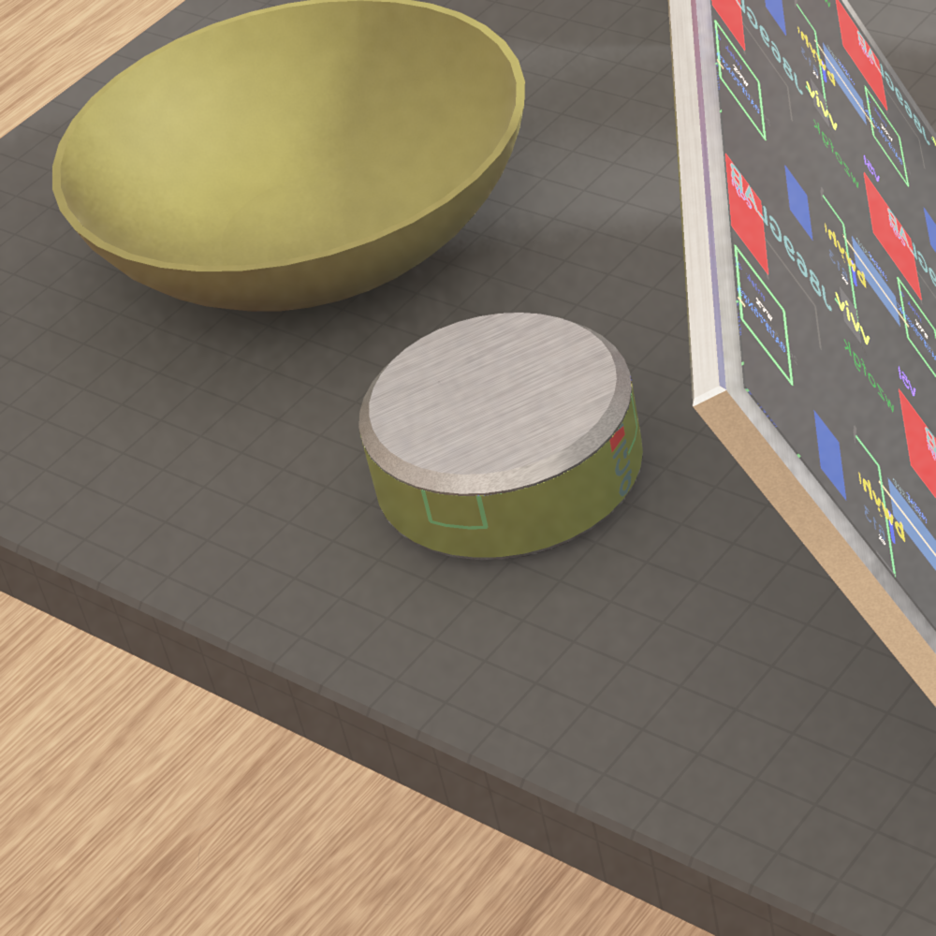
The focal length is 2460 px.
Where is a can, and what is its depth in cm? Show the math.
Pixel: (502, 436)
Endpoints: (370, 469), (635, 403)
Span in the image = sqrt((635 - 370)^2 + (469 - 403)^2) = 273 px
Physical span: about 8.3 cm
Distance = focal length * physical span / span in the image = 2460 * 8.3 / 273 = 74.8 cm
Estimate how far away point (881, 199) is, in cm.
70.4
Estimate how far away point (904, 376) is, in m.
0.64
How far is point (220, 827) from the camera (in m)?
1.73
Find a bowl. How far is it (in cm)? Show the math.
Pixel: (293, 152)
Endpoints: (73, 226), (524, 83)
Span in the image = sqrt((524 - 73)^2 + (226 - 83)^2) = 473 px
Physical span: about 16.4 cm
Distance = focal length * physical span / span in the image = 2460 * 16.4 / 473 = 85.3 cm
